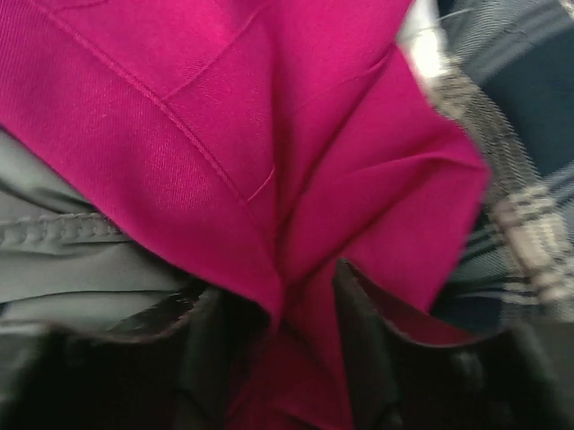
Comparing how far the point at (469, 214) and the point at (209, 305) are from the camera, the farther is the point at (469, 214).
In the comparison between the point at (93, 251) and the point at (254, 360), the closer to the camera is the point at (93, 251).
The 3D distance between the point at (25, 35) and the point at (7, 106) comes to 2.0 cm.
The distance from the camera to the point at (429, 257) is 13.8 cm.
The 3D distance between the point at (209, 305) and the point at (93, 251) comes to 3.9 cm.
Measured point to point, the point at (429, 257) and the point at (469, 214) are 2.3 cm apart.
The depth of the point at (7, 106) is 8.3 cm.
The camera sees the point at (25, 35) at a depth of 8.7 cm.
